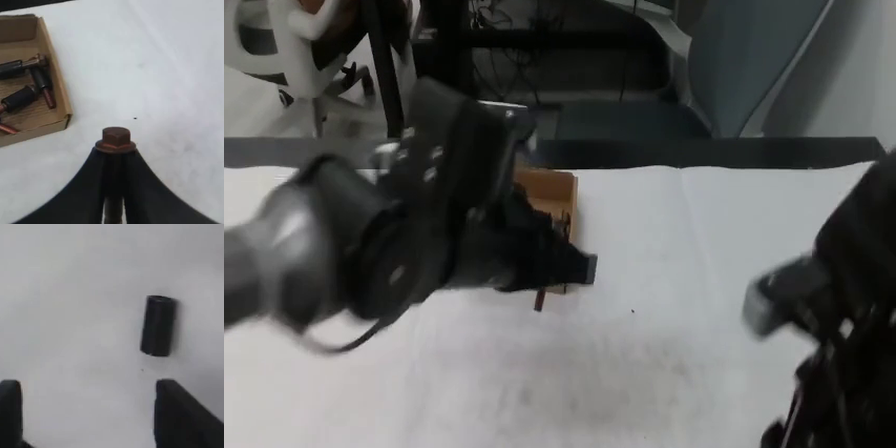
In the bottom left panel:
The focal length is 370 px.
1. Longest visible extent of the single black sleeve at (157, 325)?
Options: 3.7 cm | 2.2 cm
3.7 cm
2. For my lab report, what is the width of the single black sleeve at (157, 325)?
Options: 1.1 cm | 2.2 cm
2.2 cm
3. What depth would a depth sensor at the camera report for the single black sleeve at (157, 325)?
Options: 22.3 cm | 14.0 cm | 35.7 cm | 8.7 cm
22.3 cm
